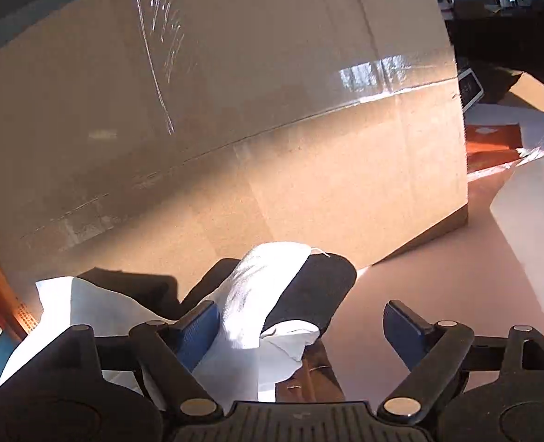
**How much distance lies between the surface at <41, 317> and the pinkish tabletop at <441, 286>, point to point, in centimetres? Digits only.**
32.2

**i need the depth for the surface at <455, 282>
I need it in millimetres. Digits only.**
237

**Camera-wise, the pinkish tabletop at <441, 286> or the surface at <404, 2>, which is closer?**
surface at <404, 2>

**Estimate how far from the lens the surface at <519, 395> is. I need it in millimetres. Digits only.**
47

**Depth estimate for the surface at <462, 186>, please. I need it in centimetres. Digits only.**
25.1

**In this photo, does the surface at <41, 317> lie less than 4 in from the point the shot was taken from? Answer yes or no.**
No

